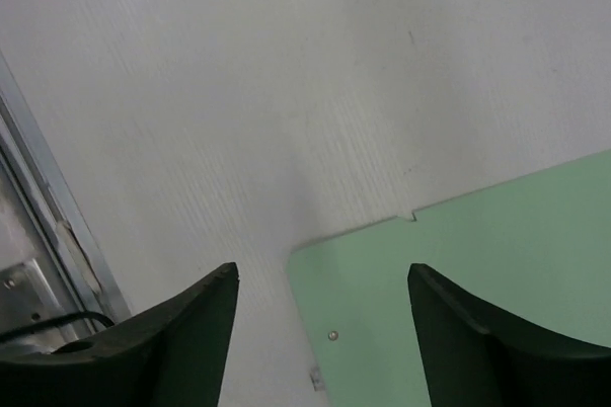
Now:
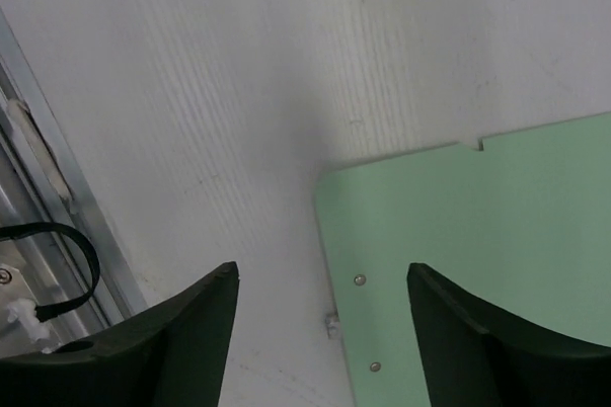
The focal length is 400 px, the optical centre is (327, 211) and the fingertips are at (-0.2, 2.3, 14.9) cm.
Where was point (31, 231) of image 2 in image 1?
[70, 319]
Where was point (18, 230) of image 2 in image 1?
[60, 320]
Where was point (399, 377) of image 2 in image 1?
out of view
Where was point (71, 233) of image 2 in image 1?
[100, 318]
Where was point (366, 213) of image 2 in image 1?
[331, 280]
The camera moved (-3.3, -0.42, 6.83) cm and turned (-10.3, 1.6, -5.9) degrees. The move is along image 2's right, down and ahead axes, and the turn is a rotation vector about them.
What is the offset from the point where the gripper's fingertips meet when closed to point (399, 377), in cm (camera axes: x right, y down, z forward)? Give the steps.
Match in image 1: out of view, so can't triangulate
Depth by eye ≈ 29.8 cm
Right of the camera = (x - centre x) · depth / focal length = (399 - 327) · 29.8 / 400 = 5.4 cm
Down from the camera = (y - centre y) · depth / focal length = (377 - 211) · 29.8 / 400 = 12.4 cm
From the fingertips = (right, down, depth) - fingertips = (5.4, 12.4, 29.8) - (-0.2, 2.3, 14.9) = (5.6, 10.1, 14.9) cm
Between the fingers? no
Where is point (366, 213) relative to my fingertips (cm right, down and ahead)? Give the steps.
Match in image 1: (331, 280)
Lens distortion: small
With the camera's turn undone = (331, 280) rotated by (10.3, -1.6, 5.9) degrees = (317, 207)
Parallax in x = 317 - 366 = -49 px
Pixels from centre = 317 - 327 = -10 px
Depth = (focal length · move right - pixels from centre · move ahead) / parallax = (400 · (-3.3) - (-10) · 6.83) / (-49) = (-1320 - (-68.3)) / (-49) = -1251.7 / (-49) = 25.5 cm
Right of the camera = (x - centre x) · depth / focal length = (366 - 327) · 25.5 / 400 = 2.5 cm
Down from the camera = (y - centre y) · depth / focal length = (213 - 211) · 25.5 / 400 = 0.1 cm
From the fingertips = (right, down, depth) - fingertips = (2.5, 0.1, 25.5) - (-0.2, 2.3, 14.9) = (2.7, -2.2, 10.6) cm
Between the fingers? no
